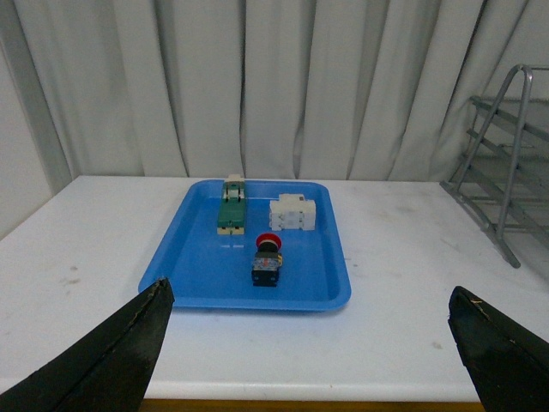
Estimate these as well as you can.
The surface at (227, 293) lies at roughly 46.1 centimeters from the camera.
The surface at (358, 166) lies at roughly 72.1 centimeters from the camera.
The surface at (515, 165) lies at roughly 50.3 centimeters from the camera.
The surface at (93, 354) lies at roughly 6.9 centimeters from the camera.
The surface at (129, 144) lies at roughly 70.1 centimeters from the camera.
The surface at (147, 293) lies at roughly 8.8 centimeters from the camera.
